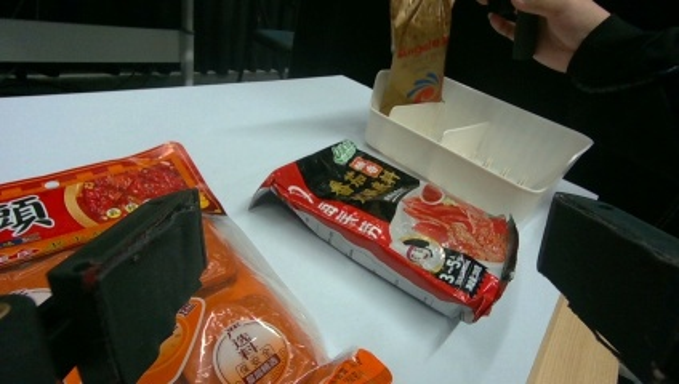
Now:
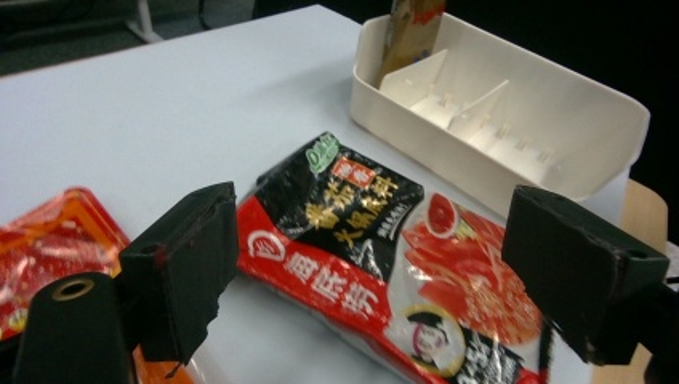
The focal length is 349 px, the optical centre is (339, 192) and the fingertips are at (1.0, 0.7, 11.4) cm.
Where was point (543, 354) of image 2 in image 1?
[505, 273]
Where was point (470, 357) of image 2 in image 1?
[448, 264]
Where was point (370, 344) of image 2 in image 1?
[374, 253]
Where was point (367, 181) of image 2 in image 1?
[376, 173]
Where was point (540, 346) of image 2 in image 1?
[503, 268]
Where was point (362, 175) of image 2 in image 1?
[373, 168]
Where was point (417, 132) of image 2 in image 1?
[417, 146]
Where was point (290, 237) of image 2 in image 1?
[317, 195]
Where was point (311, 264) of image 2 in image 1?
[333, 209]
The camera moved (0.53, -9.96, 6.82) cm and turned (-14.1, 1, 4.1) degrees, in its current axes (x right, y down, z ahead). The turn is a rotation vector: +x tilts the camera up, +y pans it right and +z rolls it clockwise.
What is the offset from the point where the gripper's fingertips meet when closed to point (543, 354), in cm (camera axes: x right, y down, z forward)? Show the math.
Match in image 1: (505, 273)
Lens distortion: small
Corrected for the turn = (505, 273) rotated by (14.1, -1, -4.1) degrees = (496, 174)
Parallax in y = 174 - 354 = -180 px
Pixels from centre = 174 - 192 = -18 px
Depth = (focal length × move down - pixels from centre × move ahead) / parallax = (349 × (-9.96) - (-18) × 6.82) / (-180) = (-3476.04 - (-122.76)) / (-180) = -3353.28 / (-180) = 18.6 cm
Right of the camera ≈ 11.0 cm
Down from the camera ≈ 8.8 cm
Offset = (right, down, depth) - fingertips = (11.0, 8.8, 18.6) - (1.0, 0.7, 11.4) = (10.0, 8.1, 7.2) cm
If I closed now, would that point be between the fingertips? no
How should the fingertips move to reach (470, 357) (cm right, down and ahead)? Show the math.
Match in image 1: (448, 264)
Lens distortion: small
Corrected for the turn = (448, 264) rotated by (14.1, -1, -4.1) degrees = (441, 169)
Parallax in y = 169 - 357 = -188 px
Pixels from centre = 169 - 192 = -23 px
Depth = (focal length × move down - pixels from centre × move ahead) / parallax = (349 × (-9.96) - (-23) × 6.82) / (-188) = (-3476.04 - (-156.86)) / (-188) = -3319.18 / (-188) = 17.7 cm
Right of the camera = (x - centre x) × depth / focal length = (470 - 339) × 17.7 / 349 = 6.6 cm
Down from the camera = (y - centre y) × depth / focal length = (357 - 192) × 17.7 / 349 = 8.4 cm
Offset = (right, down, depth) - fingertips = (6.6, 8.4, 17.7) - (1.0, 0.7, 11.4) = (5.6, 7.7, 6.3) cm
If I closed now, would that point be between the fingertips? no
